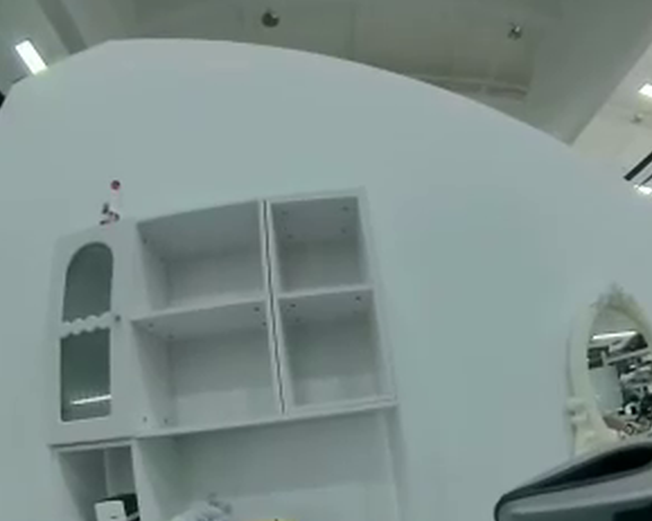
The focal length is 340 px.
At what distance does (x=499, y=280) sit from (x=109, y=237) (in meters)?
1.340

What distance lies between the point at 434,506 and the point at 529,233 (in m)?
1.123

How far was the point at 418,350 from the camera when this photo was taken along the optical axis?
42.20 inches

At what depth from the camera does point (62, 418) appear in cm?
77.0

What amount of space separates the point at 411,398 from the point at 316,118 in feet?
4.103

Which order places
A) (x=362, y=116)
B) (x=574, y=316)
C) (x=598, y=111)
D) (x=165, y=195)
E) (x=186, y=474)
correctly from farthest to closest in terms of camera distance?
(x=598, y=111)
(x=362, y=116)
(x=165, y=195)
(x=574, y=316)
(x=186, y=474)

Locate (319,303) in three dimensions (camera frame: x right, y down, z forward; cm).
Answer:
(-2.0, 12.1, 97.8)

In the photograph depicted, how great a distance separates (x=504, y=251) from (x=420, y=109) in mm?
806

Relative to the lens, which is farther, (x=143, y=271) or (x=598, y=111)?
(x=598, y=111)

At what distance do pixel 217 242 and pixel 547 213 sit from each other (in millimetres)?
1337

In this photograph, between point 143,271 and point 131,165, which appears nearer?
point 143,271

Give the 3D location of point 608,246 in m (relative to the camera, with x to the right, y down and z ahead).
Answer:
(1.247, -0.145, 1.284)

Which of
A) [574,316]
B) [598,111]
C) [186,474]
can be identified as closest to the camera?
[186,474]

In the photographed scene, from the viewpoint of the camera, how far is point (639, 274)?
4.022 ft

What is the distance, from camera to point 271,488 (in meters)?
0.888

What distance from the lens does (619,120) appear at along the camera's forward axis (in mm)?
4829

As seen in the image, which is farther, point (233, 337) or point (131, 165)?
point (131, 165)

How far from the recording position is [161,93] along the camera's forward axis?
67.72 inches

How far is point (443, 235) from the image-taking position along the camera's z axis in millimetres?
1278

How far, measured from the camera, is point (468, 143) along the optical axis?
1.520m

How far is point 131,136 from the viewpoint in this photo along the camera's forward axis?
157.6cm

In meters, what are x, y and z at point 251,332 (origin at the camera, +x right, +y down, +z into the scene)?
(-0.252, 0.233, 1.117)

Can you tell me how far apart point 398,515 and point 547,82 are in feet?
22.524
